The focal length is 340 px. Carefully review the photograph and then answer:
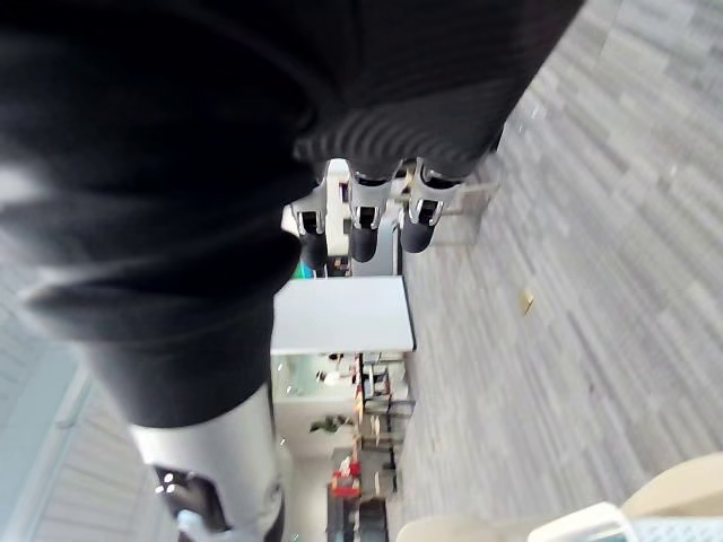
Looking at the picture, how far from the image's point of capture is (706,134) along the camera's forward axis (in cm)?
77.7

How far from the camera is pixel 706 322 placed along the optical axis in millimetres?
811

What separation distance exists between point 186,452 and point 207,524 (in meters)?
0.06

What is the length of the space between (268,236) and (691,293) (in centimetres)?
116.8

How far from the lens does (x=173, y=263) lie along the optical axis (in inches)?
2.62

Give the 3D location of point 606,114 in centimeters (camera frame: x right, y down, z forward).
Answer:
(83.5, -55.6, 111.2)

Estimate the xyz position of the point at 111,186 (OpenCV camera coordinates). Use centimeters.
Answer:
(-3.8, -1.5, 5.4)

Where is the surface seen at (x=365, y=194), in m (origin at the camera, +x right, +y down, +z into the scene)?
(0.007, -0.045, 0.173)

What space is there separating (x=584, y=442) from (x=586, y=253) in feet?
2.50

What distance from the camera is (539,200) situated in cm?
160.1

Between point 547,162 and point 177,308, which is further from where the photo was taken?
point 547,162

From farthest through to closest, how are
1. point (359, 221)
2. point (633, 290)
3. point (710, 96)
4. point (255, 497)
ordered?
point (633, 290), point (710, 96), point (359, 221), point (255, 497)

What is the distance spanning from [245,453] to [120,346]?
0.06 m

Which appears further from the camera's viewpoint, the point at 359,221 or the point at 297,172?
the point at 359,221

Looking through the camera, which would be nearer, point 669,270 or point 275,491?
point 275,491

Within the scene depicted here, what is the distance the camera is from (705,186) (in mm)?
793

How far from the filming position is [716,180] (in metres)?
0.76

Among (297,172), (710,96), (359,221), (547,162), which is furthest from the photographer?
(547,162)

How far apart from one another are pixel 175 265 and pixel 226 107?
0.103ft

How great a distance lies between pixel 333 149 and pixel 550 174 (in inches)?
67.64

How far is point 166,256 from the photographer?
0.214 ft

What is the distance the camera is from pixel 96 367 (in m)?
0.08

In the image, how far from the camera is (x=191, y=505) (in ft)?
0.37
